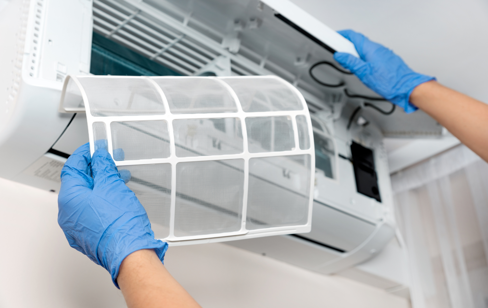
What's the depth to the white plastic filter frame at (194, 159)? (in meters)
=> ~0.688 m
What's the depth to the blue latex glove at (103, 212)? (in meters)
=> ~0.633 m
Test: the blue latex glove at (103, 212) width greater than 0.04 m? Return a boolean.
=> true
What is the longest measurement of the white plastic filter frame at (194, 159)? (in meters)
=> ~0.335 m
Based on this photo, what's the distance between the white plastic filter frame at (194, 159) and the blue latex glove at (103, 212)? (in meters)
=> ~0.126 m
